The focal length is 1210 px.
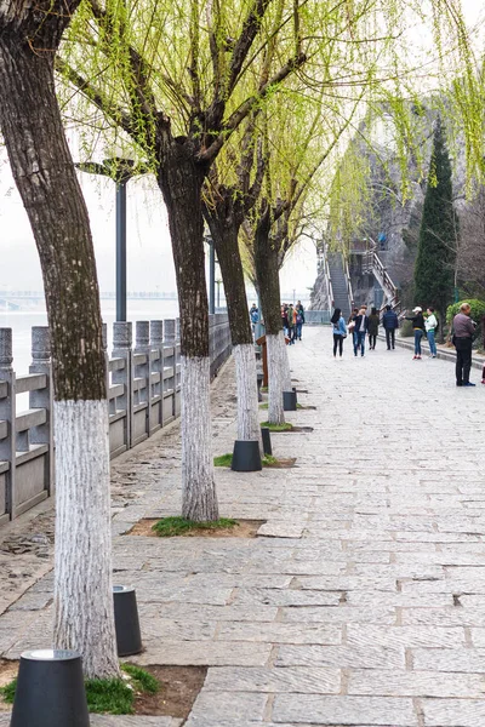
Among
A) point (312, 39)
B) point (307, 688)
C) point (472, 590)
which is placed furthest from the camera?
point (312, 39)

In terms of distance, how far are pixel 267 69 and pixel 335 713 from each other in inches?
251

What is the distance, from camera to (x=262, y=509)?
10180 millimetres

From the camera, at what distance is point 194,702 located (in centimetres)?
515

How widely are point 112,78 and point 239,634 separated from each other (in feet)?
11.8

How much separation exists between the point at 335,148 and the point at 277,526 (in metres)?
9.00

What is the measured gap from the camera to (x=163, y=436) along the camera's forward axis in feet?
55.8

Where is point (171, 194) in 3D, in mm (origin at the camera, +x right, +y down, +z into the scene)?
(-544, -1297, 9250)

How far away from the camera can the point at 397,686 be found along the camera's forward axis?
529cm

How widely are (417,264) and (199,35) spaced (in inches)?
1761

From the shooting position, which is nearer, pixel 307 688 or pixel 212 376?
pixel 307 688

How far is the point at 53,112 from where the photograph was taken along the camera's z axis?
5152mm

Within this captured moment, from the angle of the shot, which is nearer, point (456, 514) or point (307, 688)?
point (307, 688)

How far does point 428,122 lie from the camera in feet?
28.4

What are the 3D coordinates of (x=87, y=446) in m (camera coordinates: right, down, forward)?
(-0.68, 0.37, 5.30)

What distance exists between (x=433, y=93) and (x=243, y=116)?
147cm

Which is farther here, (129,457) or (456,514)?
(129,457)

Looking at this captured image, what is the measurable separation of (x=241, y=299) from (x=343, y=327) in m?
28.2

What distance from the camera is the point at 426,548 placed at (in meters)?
8.46

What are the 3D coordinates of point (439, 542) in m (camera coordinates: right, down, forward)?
(1.42, 1.29, 8.68)

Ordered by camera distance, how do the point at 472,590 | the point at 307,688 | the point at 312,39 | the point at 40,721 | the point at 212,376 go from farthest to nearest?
1. the point at 212,376
2. the point at 312,39
3. the point at 472,590
4. the point at 307,688
5. the point at 40,721

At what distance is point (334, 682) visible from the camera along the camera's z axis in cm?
536

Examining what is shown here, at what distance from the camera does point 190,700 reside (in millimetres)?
5211
